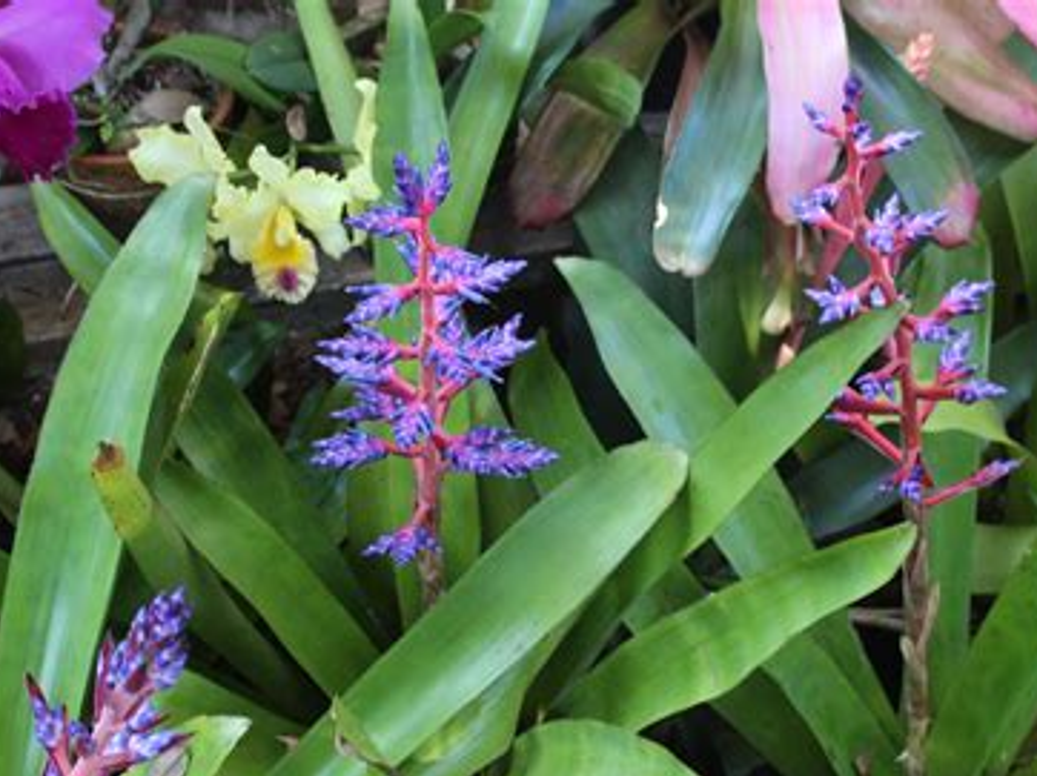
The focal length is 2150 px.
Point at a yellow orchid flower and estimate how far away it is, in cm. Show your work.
Pixel: (270, 199)
Opposite edges: (130, 156), (350, 233)
Span in pixels = √((350 - 130)² + (233 - 156)²) = 233 px
Real span ≈ 13.6 cm
Distance from the camera = focal length · real span / span in pixels = 2150 · 13.6 / 233 = 125.5 cm
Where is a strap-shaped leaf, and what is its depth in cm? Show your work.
Pixel: (694, 425)
Opposite edges: (580, 259), (889, 723)
Span in pixels = √((889 - 580)² + (723 - 259)²) = 557 px
Real span ≈ 30.3 cm
Distance from the camera = focal length · real span / span in pixels = 2150 · 30.3 / 557 = 117.0 cm
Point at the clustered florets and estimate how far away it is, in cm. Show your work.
Pixel: (880, 290)
Opposite edges: (846, 84), (938, 502)
Span in pixels = √((938 - 846)² + (502 - 84)²) = 428 px
Real span ≈ 19.3 cm
Distance from the camera = focal length · real span / span in pixels = 2150 · 19.3 / 428 = 97.0 cm
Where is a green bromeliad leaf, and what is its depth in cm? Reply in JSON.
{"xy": [597, 771], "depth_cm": 103.0}
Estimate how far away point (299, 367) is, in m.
1.47
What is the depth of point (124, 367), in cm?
107.6
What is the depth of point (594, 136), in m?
1.34
